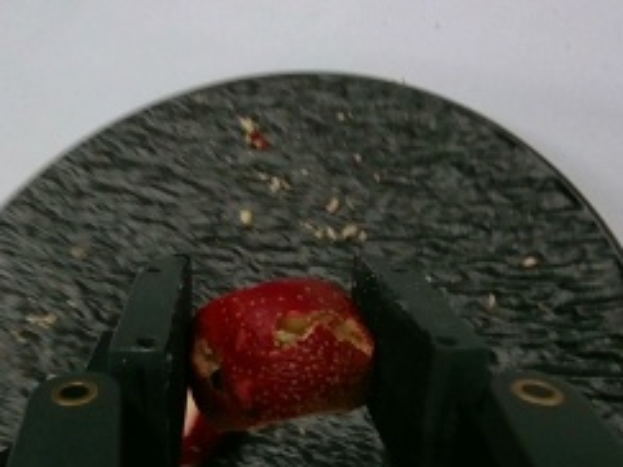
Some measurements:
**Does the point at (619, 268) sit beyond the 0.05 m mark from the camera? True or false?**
true

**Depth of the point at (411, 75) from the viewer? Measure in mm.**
211 mm

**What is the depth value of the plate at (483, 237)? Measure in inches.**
5.9 in

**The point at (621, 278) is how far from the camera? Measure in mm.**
130 mm

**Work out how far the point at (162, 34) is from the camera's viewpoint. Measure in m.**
0.269 m

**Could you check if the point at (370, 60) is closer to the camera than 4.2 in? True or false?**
false

